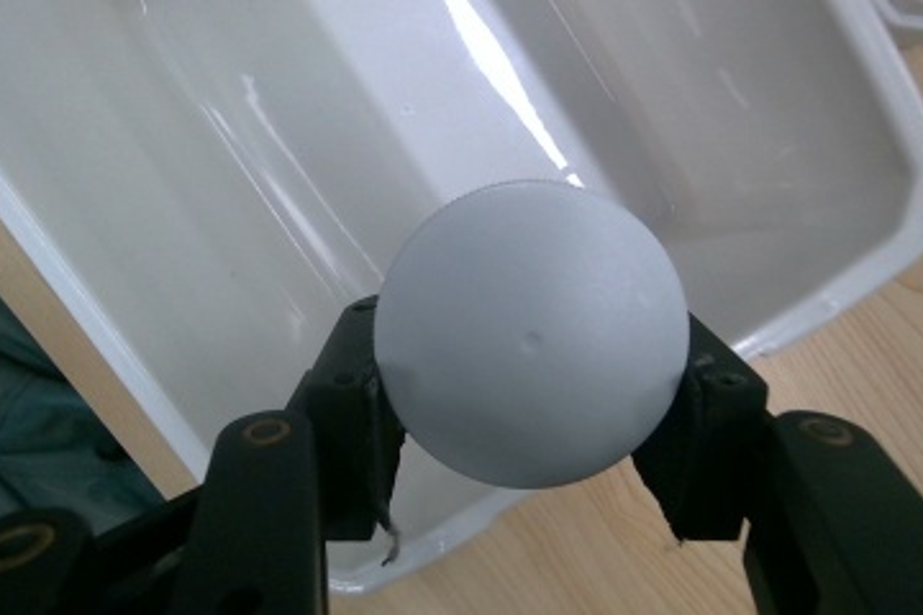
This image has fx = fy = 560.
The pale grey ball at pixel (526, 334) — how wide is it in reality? roughly 43 millimeters
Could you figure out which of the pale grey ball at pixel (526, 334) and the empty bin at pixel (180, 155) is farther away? Looks like the empty bin.
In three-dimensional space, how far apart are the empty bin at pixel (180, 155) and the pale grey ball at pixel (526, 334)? roughly 230 millimeters
